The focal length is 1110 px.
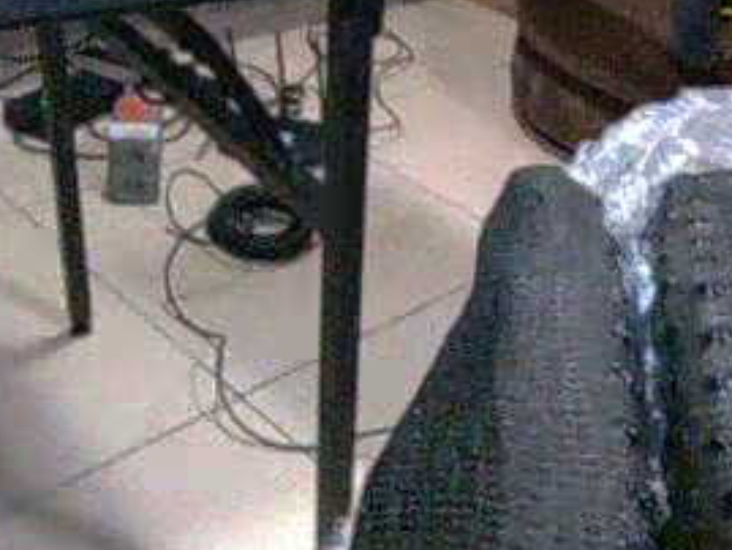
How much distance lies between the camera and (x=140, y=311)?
1.465 m

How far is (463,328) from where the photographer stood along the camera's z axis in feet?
0.254

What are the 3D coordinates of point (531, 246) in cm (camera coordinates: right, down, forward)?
(1.3, -0.2, 8.3)

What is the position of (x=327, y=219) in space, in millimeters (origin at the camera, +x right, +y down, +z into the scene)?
(-26, -42, 811)

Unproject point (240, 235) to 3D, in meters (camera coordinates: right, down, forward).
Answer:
(-0.168, -0.059, 1.568)

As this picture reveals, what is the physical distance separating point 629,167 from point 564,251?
0.022 metres

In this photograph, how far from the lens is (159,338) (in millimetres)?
1423

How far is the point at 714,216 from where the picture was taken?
88 millimetres

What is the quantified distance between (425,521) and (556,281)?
21 millimetres

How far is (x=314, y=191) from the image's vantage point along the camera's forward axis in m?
0.839

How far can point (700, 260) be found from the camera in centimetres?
8.0

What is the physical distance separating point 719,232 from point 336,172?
70.9cm

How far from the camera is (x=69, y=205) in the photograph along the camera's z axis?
1.338 m

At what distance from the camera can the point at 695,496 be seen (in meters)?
0.063

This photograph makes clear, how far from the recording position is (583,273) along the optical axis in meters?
0.079
